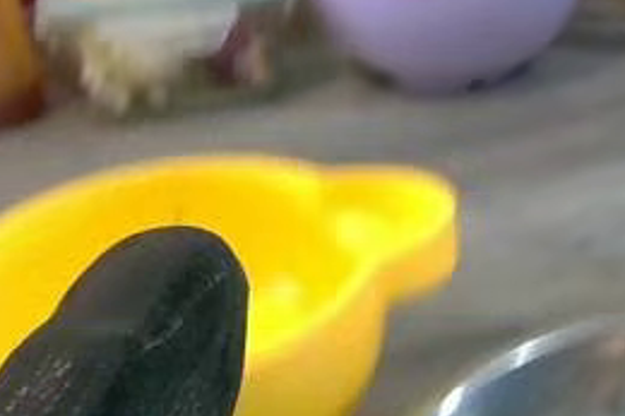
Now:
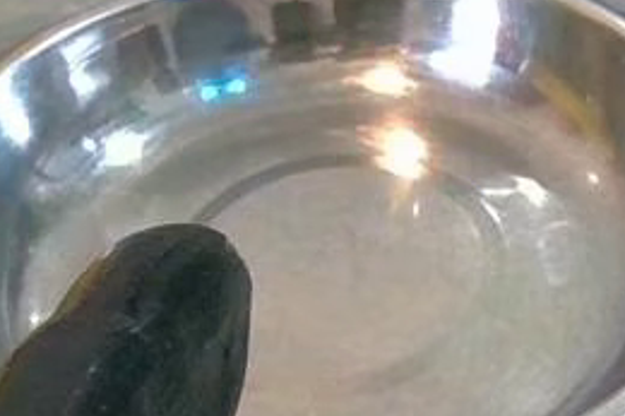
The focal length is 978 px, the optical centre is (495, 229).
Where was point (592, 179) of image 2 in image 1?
out of view
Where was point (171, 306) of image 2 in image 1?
on the gripper
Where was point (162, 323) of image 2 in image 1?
on the gripper
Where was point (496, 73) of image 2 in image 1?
out of view
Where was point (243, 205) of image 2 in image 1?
out of view
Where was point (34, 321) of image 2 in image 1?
out of view
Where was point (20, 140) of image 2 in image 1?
out of view
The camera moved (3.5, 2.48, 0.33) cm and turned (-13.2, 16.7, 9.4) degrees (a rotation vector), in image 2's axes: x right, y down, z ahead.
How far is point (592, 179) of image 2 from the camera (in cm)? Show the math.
Same point in image 1: out of view, so can't triangulate
Depth ~ 21.5 cm
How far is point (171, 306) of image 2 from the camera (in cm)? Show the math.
Same point in image 1: it moves with the camera, so can't triangulate
Depth ~ 8.2 cm
